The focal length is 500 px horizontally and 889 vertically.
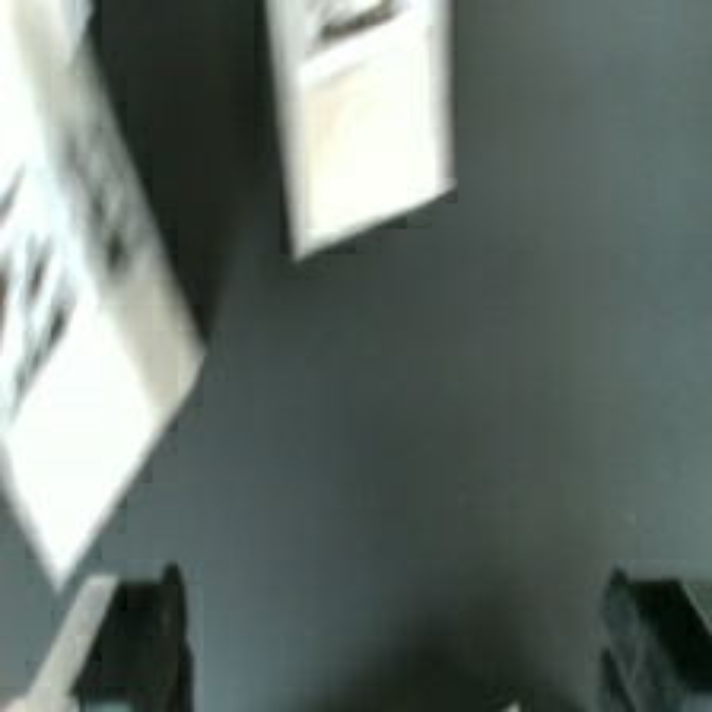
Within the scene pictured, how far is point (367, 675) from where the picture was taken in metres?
0.150

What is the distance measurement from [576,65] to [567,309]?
36mm

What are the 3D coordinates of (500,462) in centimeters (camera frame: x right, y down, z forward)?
(4.0, 1.8, 14.4)

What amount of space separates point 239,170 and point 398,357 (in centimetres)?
5.1

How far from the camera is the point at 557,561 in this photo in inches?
5.79

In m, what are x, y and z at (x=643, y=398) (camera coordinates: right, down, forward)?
(0.079, 0.008, 0.142)

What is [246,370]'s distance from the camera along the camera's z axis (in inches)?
5.50

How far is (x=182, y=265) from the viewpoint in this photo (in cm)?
13.6

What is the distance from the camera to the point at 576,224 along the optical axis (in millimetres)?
136

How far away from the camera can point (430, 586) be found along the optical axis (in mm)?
147

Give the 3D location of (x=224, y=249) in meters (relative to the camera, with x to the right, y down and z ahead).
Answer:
(-0.037, -0.015, 0.136)

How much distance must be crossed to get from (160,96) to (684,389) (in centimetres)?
15.0

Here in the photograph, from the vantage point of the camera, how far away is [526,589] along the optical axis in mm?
148

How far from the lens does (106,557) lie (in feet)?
0.481

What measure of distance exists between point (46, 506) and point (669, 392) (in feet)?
0.537

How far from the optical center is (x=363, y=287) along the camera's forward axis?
0.450 feet

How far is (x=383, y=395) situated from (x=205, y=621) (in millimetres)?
65

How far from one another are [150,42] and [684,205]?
143 mm
